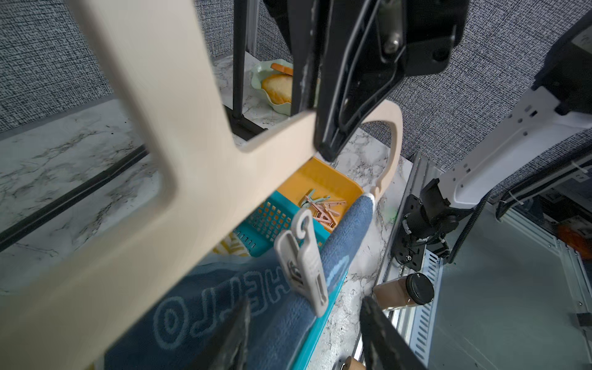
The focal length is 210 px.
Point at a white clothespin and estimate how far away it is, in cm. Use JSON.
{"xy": [304, 266], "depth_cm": 9.6}
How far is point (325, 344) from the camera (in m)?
0.333
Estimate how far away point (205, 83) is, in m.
0.040
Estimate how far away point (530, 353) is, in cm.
43.1
